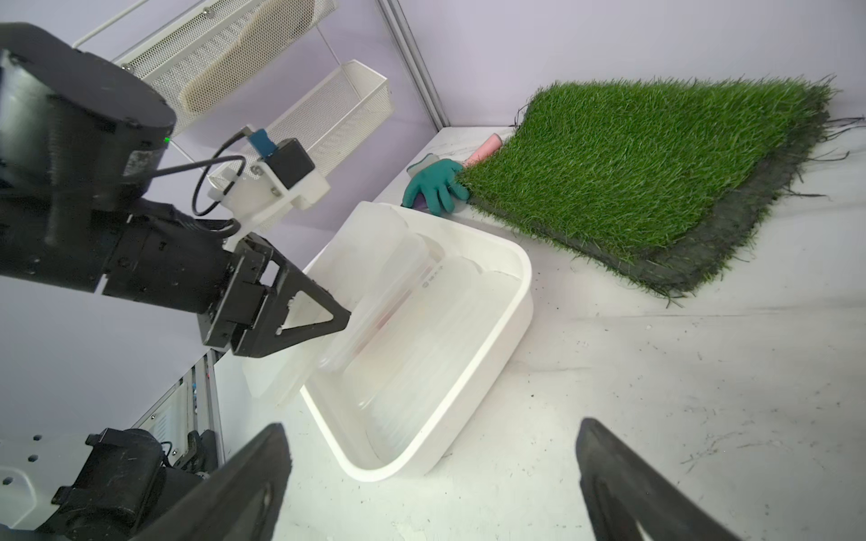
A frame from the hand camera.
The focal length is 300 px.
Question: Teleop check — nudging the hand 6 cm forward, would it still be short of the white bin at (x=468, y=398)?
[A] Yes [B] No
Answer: A

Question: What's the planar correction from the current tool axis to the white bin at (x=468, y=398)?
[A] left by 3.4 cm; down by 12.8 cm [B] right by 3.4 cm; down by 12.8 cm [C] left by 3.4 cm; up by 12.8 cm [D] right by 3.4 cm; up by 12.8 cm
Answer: B

